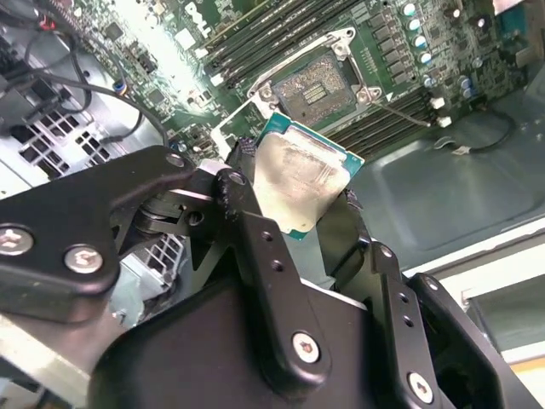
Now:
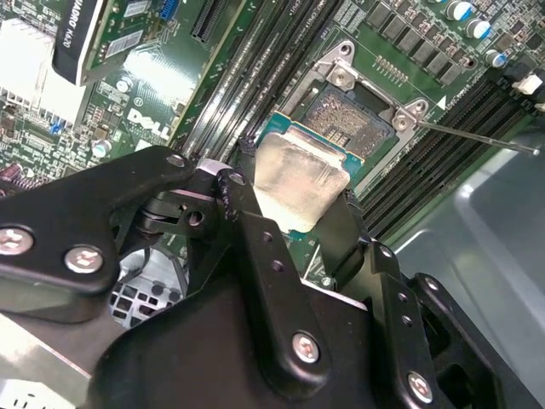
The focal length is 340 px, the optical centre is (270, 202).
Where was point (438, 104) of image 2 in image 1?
[386, 96]
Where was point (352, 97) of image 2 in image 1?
[340, 66]
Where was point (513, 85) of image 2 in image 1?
[430, 100]
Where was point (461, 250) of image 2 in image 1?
[367, 193]
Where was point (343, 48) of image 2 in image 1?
[348, 32]
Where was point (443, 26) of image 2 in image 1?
[407, 47]
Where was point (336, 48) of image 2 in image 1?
[344, 30]
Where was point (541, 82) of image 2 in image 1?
[443, 104]
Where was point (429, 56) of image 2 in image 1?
[393, 61]
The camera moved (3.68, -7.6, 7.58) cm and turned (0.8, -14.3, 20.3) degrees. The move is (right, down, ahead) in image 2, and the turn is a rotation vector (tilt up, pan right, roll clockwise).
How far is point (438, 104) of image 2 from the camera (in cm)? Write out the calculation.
Same point in image 1: (386, 96)
Lens distortion: small
Corrected for the turn = (386, 96) rotated by (-0.8, 14.3, -20.3) degrees = (438, 37)
Parallax in y = 37 − 104 = -67 px
Pixels from centre = 37 − 202 = -165 px
Depth = (focal length × move down − pixels from centre × move ahead) ÷ parallax = (340 × (-7.6) − (-165) × 7.58) ÷ (-67) = (-2584 − (-1250.7)) ÷ (-67) = -1333.3 ÷ (-67) = 19.9 cm
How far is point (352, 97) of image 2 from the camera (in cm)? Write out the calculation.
Same point in image 1: (340, 66)
Lens distortion: small
Corrected for the turn = (340, 66) rotated by (-0.8, 14.3, -20.3) degrees = (376, 30)
Parallax in y = 30 − 97 = -67 px
Pixels from centre = 30 − 202 = -172 px
Depth = (focal length × move down − pixels from centre × move ahead) ÷ parallax = (340 × (-7.6) − (-172) × 7.58) ÷ (-67) = (-2584 − (-1303.76)) ÷ (-67) = -1280.24 ÷ (-67) = 19.1 cm
